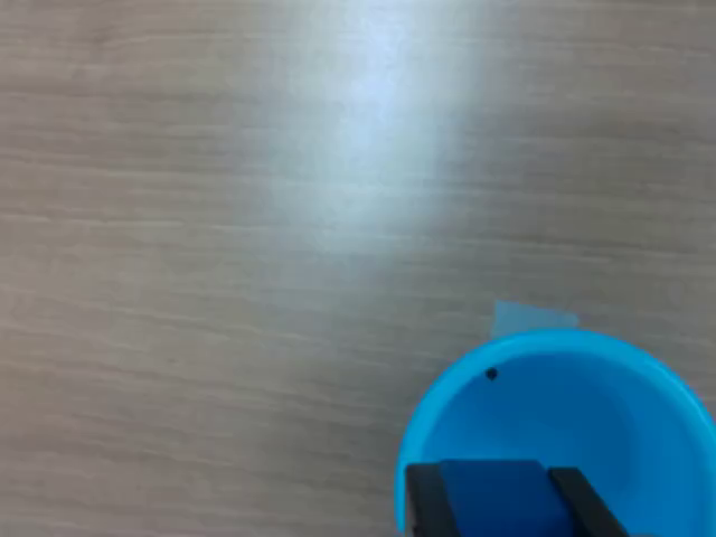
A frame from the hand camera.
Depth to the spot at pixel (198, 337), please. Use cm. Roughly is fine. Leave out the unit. 30
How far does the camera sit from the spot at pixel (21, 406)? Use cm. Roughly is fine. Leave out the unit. 30
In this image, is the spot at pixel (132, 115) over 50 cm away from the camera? Nope.
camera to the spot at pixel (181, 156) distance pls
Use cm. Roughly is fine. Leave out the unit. 30
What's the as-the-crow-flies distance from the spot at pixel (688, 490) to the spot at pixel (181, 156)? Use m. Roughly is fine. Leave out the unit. 0.23
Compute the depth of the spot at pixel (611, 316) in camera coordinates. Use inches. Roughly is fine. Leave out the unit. 11
